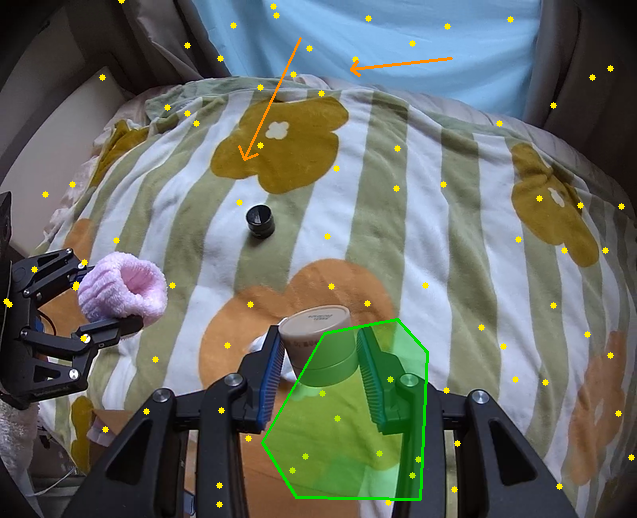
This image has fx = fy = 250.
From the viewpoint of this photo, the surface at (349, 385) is 0.228 m away.
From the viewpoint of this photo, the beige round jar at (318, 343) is 0.098 m away.
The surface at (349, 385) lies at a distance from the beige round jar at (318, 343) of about 0.158 m.
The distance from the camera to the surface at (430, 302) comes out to 0.255 m.
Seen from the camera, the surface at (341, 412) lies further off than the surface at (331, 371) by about 0.115 m.
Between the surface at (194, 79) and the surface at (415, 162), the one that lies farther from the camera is the surface at (194, 79).
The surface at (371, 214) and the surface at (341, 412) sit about 0.234 m from each other.
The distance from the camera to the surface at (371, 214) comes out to 0.303 m.
